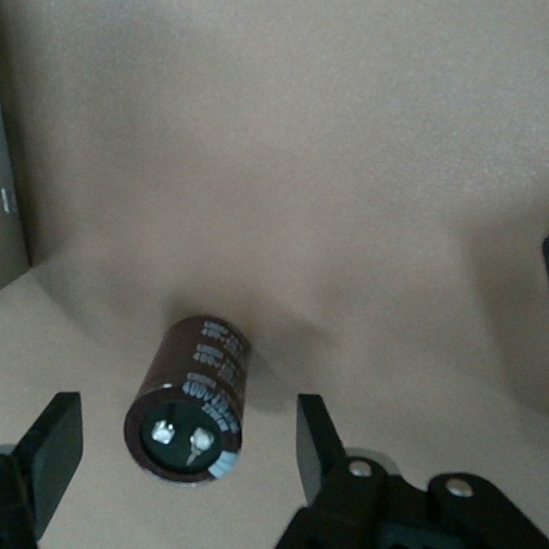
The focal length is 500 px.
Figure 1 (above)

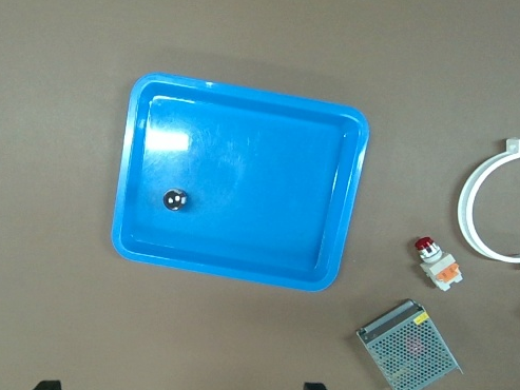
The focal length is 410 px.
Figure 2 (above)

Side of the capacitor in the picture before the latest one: left.
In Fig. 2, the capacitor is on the left.
